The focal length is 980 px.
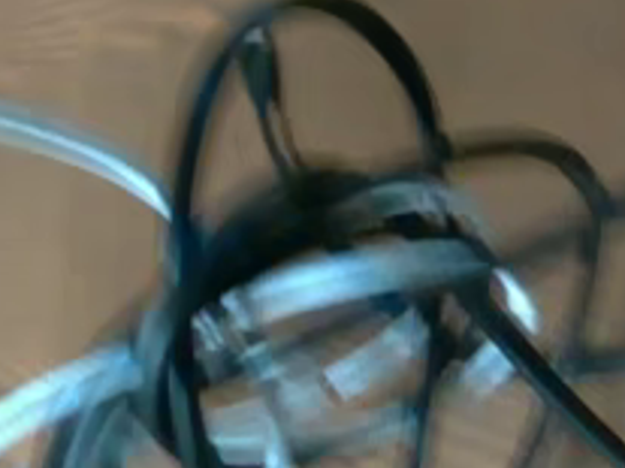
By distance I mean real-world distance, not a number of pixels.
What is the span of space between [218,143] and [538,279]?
0.18m

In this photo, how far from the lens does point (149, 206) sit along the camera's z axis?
1.468ft

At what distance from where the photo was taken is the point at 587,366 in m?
0.25

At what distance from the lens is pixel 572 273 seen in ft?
0.84

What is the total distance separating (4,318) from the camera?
0.58 metres

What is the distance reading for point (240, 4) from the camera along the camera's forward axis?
0.40 meters

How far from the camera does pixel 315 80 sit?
0.35m

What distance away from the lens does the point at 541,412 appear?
10.11 inches

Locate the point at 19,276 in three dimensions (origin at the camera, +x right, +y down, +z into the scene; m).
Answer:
(-0.172, 0.025, 0.567)

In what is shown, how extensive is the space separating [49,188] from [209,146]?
0.17 m

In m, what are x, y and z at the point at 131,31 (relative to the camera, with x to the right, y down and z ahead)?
(-0.090, -0.099, 0.483)

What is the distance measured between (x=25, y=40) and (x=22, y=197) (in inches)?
3.99

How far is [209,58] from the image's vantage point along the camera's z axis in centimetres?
41.9

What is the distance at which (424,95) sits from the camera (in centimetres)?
30.5

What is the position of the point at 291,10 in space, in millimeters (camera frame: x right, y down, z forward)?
(-8, -84, 372)
